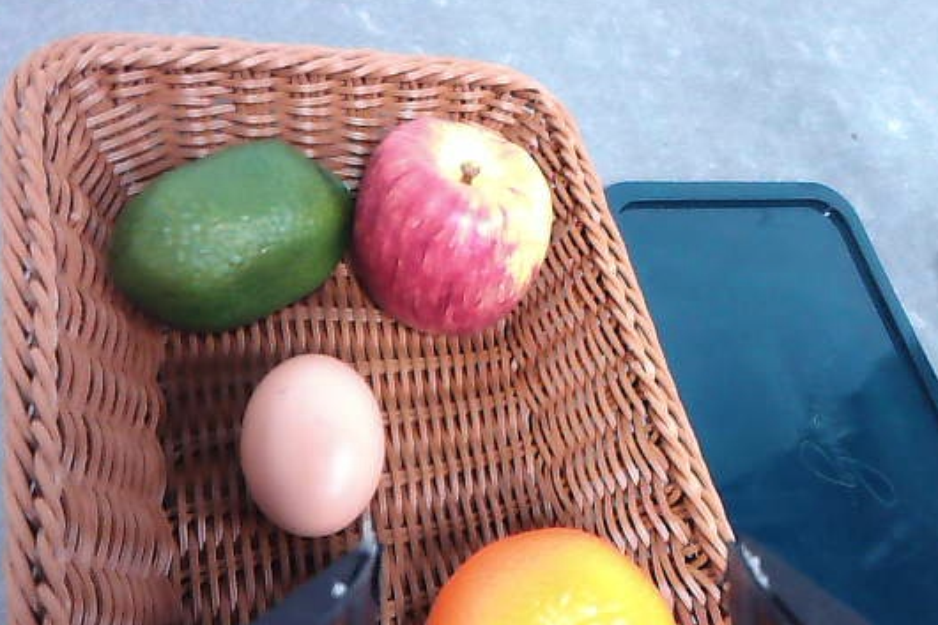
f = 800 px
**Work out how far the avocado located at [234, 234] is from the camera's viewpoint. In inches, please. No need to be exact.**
10 inches

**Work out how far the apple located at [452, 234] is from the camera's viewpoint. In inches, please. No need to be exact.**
11 inches

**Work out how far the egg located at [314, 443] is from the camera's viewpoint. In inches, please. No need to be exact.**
10 inches

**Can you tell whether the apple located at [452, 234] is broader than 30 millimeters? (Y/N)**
Y

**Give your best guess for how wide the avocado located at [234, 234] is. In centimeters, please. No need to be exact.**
5 centimeters

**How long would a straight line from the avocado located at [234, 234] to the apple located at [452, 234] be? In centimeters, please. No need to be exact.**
7 centimeters

